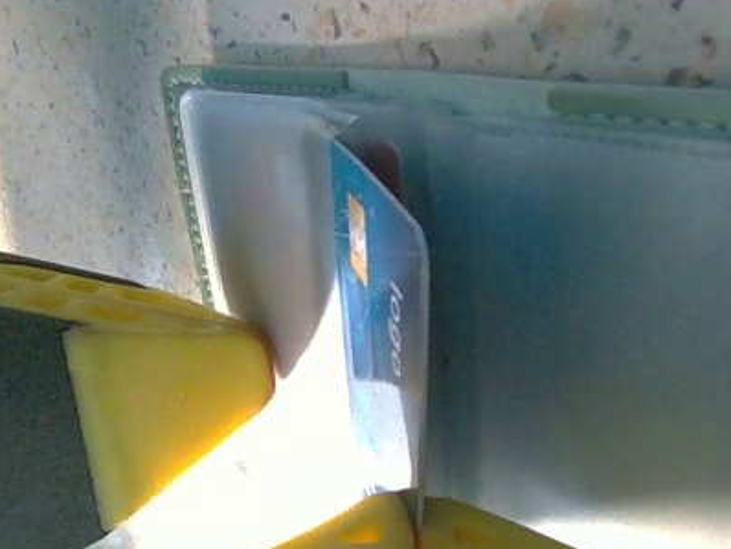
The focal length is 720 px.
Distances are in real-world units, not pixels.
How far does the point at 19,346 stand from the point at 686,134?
0.332 feet

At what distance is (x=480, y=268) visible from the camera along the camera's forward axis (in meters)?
0.103

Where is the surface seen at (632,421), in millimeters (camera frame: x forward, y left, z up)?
(92, -35, -19)

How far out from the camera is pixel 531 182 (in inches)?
3.59

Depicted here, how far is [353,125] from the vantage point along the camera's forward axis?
0.112m

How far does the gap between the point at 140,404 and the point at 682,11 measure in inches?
3.92

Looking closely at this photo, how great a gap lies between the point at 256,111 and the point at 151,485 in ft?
0.230

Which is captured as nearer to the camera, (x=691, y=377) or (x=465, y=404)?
(x=691, y=377)

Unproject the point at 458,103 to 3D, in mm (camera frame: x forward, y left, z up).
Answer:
(99, -13, 24)

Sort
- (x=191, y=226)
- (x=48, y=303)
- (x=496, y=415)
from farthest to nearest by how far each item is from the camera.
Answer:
(x=191, y=226) > (x=48, y=303) > (x=496, y=415)

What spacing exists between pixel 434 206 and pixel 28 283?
0.082 m

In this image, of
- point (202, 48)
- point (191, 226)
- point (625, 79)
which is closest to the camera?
point (625, 79)

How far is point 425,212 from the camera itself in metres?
0.107

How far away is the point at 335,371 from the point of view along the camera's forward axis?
142 mm

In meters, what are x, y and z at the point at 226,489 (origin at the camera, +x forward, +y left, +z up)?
(0.224, 0.042, -0.066)

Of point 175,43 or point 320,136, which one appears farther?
point 175,43

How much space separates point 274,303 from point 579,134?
8.4 centimetres

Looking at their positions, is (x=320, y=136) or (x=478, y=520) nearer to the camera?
(x=478, y=520)

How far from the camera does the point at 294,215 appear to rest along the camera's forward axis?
0.442 feet

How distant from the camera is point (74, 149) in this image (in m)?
0.240

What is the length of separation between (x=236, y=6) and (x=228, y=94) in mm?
18

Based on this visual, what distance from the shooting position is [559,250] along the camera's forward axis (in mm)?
91

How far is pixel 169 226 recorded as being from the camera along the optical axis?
197 millimetres
